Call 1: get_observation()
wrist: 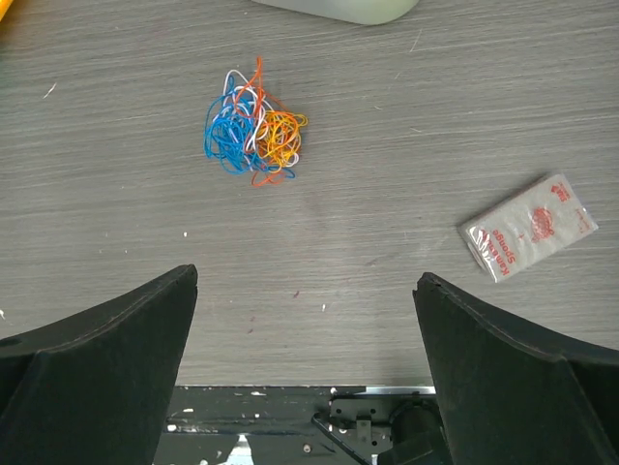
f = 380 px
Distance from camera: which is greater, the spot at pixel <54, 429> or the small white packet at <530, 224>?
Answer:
The small white packet at <530, 224>.
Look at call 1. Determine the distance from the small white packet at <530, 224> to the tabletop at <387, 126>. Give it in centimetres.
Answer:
18.0 centimeters.
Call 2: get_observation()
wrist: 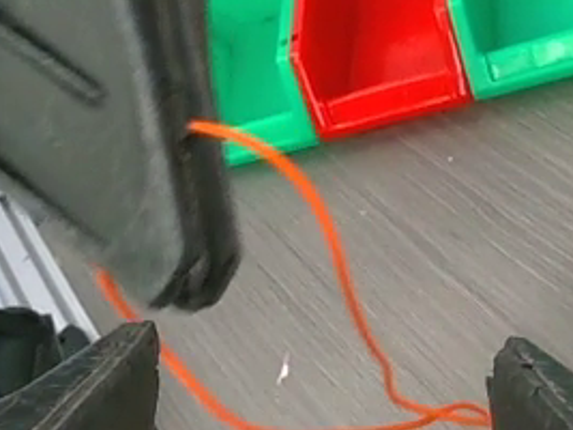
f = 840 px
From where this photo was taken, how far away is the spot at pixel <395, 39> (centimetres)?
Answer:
66.9 centimeters.
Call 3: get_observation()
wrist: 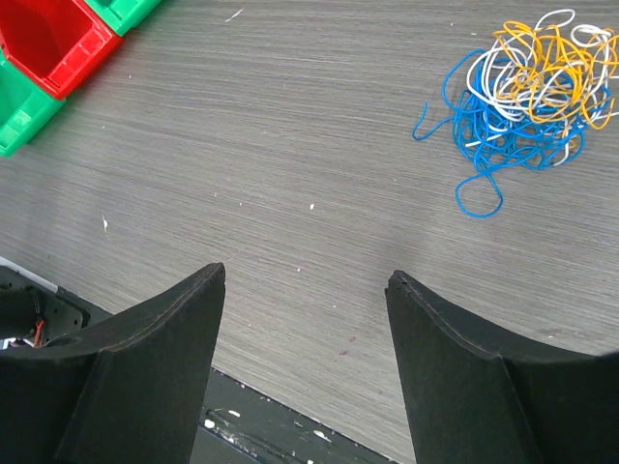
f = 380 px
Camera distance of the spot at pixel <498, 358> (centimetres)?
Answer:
6.5 centimeters.
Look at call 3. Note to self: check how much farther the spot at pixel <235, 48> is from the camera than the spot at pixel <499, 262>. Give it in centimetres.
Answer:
11.4 centimeters.
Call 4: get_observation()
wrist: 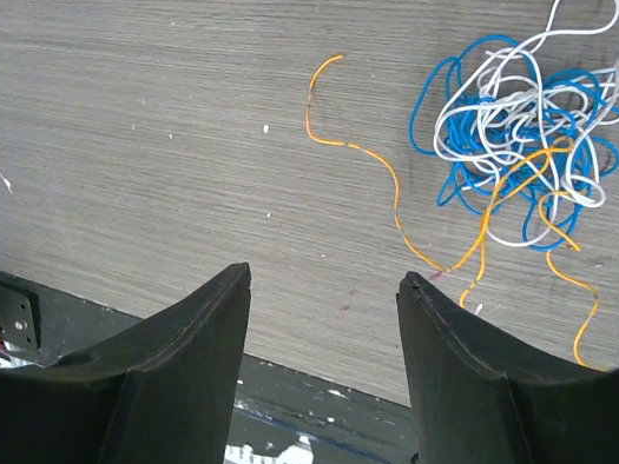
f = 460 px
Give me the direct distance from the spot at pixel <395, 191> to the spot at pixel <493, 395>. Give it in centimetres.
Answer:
23.9 centimeters.
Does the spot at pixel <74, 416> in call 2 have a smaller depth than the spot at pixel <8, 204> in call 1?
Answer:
Yes.
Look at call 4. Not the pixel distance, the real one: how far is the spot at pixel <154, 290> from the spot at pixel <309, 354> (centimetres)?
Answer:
14.9 centimeters.
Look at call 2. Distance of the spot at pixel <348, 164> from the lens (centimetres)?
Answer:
63.7 centimeters.
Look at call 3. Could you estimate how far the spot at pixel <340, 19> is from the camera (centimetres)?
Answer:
37.2 centimeters.
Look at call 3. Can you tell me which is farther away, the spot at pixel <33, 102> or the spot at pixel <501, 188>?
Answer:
The spot at pixel <33, 102>.
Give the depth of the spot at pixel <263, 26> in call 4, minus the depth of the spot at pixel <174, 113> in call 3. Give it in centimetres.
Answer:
-15.0 centimeters.
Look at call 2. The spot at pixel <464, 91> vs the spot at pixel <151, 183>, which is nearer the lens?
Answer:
The spot at pixel <151, 183>.
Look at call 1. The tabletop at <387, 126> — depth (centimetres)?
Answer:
41.6 centimeters.
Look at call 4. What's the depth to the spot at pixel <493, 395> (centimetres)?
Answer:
6.2 centimeters.
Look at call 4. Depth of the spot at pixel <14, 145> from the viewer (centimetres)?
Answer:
41.5 centimeters.
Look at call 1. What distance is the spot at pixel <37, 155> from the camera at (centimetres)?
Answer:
46.4 centimeters.
